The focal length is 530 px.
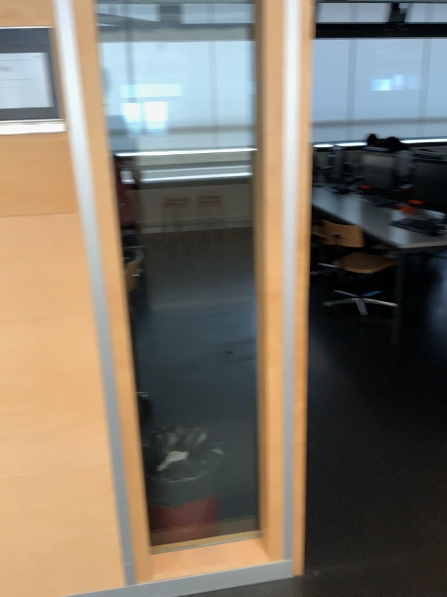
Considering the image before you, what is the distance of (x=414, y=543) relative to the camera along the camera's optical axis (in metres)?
2.04

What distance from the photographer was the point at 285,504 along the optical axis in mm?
2243

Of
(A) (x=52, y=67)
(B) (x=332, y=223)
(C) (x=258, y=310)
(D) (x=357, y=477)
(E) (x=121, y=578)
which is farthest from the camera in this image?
(B) (x=332, y=223)

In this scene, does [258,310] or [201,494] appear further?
[201,494]

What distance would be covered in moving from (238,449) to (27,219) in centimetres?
166

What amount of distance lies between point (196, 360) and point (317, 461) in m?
1.30

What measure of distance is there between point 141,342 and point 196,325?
1.54 ft

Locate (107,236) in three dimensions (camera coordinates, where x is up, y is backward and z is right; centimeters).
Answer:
(17, -146, -32)

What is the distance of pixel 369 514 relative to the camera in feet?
7.24

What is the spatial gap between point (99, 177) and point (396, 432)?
2.10 m

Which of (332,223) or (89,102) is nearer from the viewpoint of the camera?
(89,102)

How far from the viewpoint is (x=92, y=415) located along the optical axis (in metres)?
1.60

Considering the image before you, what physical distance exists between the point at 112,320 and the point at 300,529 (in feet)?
3.98

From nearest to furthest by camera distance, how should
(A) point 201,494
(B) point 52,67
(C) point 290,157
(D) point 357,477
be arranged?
(B) point 52,67
(C) point 290,157
(A) point 201,494
(D) point 357,477

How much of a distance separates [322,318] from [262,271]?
109 inches

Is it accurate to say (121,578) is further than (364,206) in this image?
No

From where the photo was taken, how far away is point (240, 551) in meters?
1.90

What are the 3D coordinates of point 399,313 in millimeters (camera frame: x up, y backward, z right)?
(-117, -4180, 1382)

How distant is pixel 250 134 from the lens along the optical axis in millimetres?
1459

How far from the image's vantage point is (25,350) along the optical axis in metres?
1.50

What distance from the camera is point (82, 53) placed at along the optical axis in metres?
1.28

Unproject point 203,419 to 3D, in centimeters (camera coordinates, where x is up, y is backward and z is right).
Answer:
(-67, -292, -11)

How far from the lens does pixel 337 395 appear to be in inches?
123
